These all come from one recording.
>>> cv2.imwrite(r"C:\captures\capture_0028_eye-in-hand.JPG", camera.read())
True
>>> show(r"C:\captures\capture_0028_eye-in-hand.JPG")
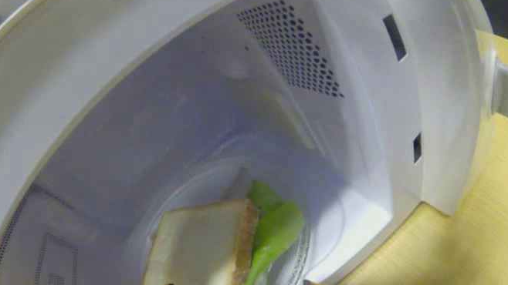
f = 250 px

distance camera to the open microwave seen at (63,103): 4.1 cm.
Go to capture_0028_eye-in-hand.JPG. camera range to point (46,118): 4.0 cm.
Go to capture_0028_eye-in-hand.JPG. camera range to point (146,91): 26.8 cm.
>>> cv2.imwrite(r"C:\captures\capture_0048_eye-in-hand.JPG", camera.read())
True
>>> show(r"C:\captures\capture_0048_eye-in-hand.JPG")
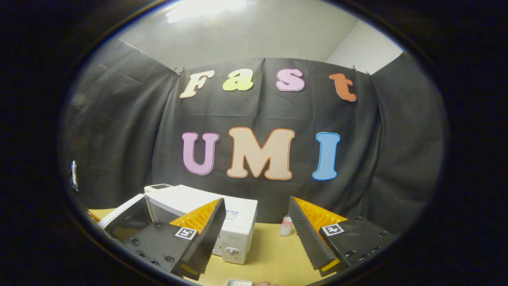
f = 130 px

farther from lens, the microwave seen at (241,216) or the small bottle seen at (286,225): The small bottle.
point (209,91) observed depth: 74.5 cm.
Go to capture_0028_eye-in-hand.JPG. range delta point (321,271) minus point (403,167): 2.2 cm.
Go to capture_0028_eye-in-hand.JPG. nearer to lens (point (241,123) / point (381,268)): Point (381,268).
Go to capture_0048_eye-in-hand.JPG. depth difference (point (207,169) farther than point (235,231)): 44.9 cm.
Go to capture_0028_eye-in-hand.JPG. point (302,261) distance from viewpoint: 16.3 cm.
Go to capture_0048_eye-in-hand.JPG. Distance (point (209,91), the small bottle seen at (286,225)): 101.1 cm.
